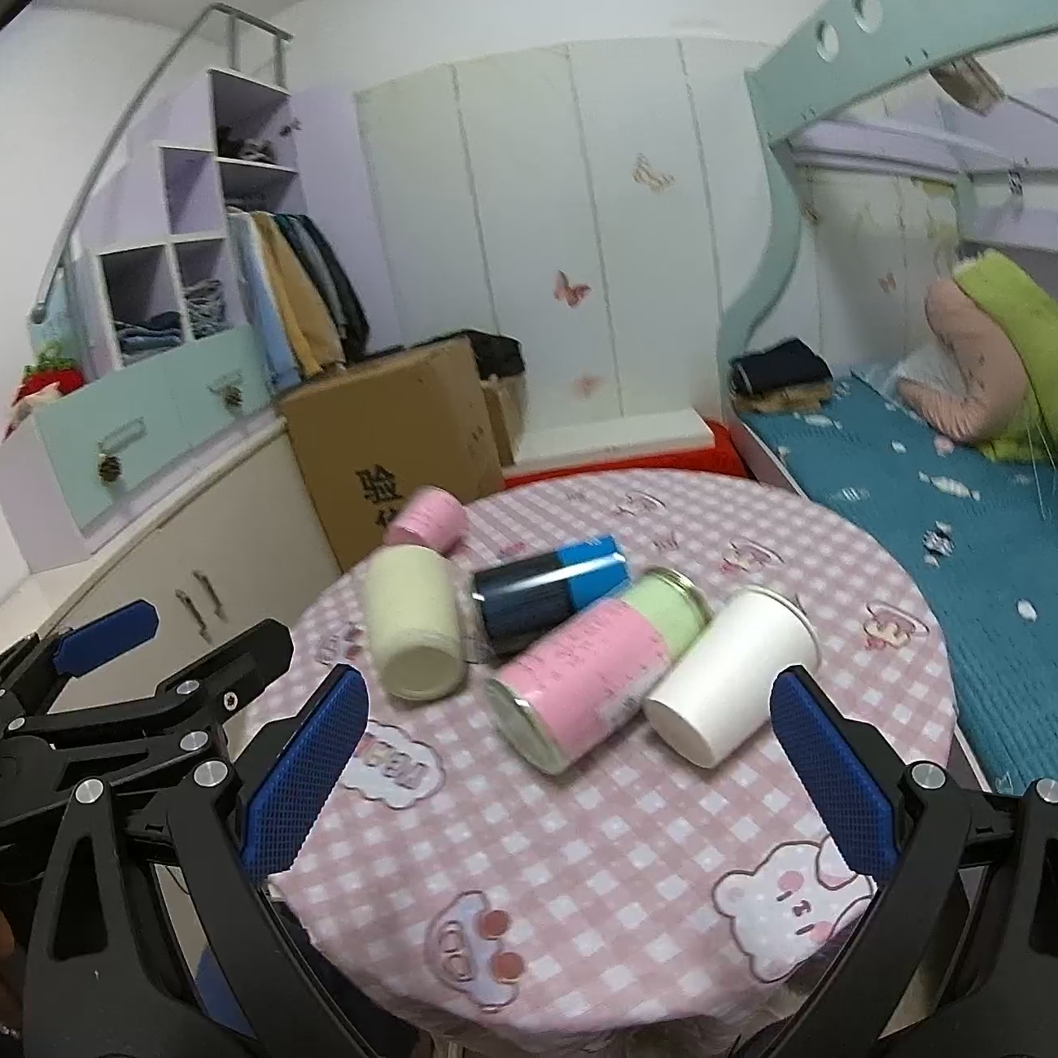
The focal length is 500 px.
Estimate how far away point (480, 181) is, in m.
1.409
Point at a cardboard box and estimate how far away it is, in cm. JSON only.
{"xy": [378, 431], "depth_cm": 111.4}
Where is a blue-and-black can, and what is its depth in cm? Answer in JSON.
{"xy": [522, 601], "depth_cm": 34.0}
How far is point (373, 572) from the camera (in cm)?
36.2
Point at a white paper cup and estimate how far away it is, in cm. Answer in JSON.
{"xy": [712, 699], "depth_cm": 24.0}
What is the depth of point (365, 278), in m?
1.516
